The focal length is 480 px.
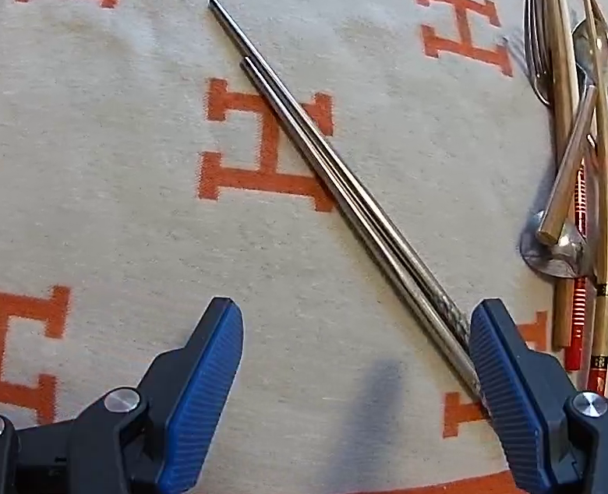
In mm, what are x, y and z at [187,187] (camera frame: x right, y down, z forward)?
(-39, -19, 155)

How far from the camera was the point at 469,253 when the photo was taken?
0.173 m

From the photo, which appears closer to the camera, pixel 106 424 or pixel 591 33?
pixel 106 424

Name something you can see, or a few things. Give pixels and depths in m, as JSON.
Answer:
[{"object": "orange-and-cream H-patterned blanket", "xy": [81, 97], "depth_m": 0.152}]

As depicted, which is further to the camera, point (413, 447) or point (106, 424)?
point (413, 447)

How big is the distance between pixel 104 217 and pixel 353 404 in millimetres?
101

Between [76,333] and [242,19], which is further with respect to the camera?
[242,19]

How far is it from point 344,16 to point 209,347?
145mm

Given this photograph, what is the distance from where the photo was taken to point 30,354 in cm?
13.3

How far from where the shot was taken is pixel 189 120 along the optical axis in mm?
159

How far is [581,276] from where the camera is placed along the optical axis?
176 mm

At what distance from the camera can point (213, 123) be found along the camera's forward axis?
0.161 metres

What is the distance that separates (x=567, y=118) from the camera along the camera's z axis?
0.616ft

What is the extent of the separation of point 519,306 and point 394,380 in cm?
6.0

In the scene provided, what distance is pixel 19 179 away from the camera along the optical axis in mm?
142

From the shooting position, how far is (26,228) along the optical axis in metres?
0.140

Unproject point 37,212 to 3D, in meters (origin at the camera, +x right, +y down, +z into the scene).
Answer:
(-0.089, -0.009, 0.142)

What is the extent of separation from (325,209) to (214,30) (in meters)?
0.081
